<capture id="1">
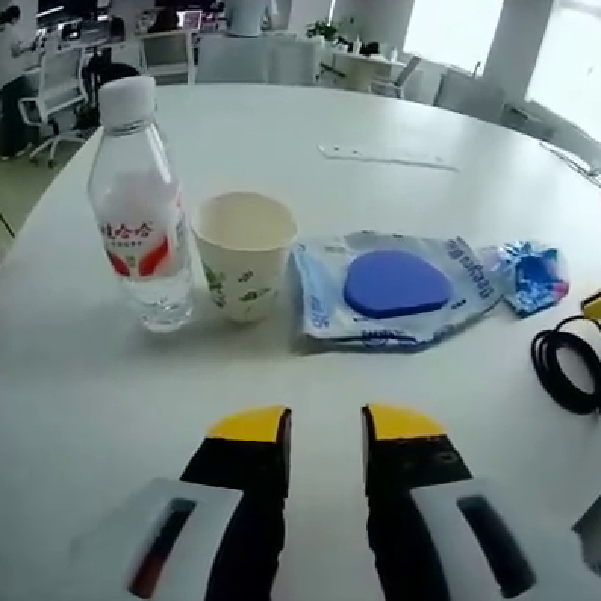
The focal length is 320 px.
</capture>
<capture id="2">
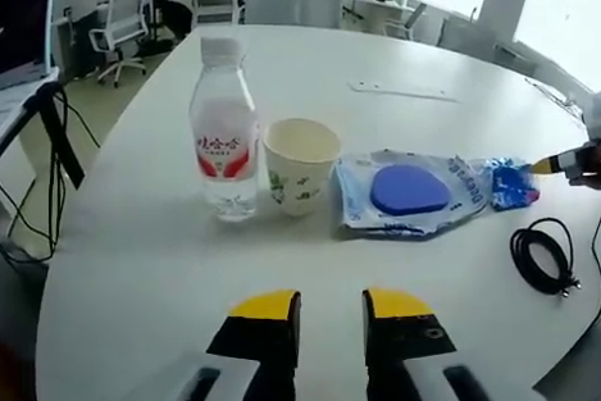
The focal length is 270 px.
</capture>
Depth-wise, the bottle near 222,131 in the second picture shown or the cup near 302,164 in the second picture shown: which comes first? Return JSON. {"answer": "bottle"}
